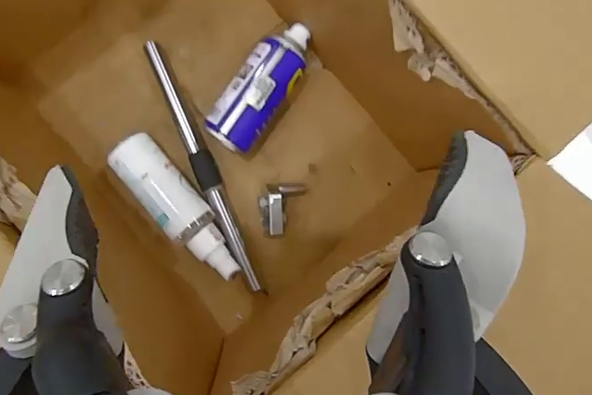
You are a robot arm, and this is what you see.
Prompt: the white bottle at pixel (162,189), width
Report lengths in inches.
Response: 1.4 inches

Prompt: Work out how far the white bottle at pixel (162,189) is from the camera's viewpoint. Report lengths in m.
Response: 0.315 meters

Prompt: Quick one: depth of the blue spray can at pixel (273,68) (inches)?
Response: 13.1 inches

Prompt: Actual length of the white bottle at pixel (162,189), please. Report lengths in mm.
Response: 129 millimeters

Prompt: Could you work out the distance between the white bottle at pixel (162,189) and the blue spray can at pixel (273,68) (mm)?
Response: 123 millimeters

